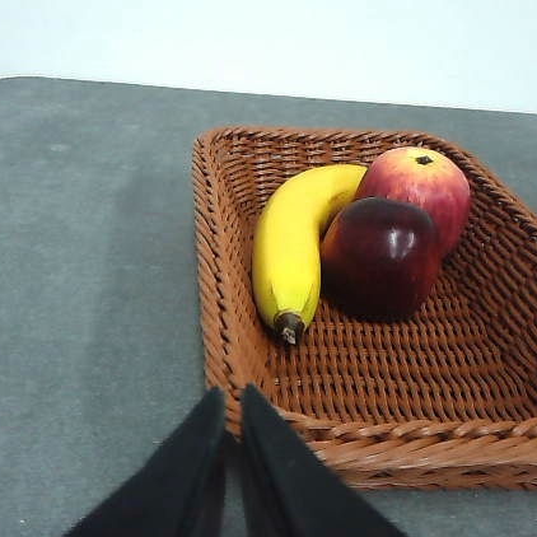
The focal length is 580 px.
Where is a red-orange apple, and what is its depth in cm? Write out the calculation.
Pixel: (418, 181)
Opposite edges: (377, 158), (465, 226)
Apparent size = sqrt((465 - 377)**2 + (226 - 158)**2) = 111 px
True size ~ 6.7 cm
Distance from the camera = focal length * true size / apparent size = 580 * 6.7 / 111 = 35.0 cm
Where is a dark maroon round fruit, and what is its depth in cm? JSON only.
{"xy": [382, 252], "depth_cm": 30.2}
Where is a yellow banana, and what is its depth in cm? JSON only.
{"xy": [290, 244], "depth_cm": 32.1}
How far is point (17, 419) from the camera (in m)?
0.267
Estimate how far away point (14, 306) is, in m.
0.336
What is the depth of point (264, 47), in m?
0.689
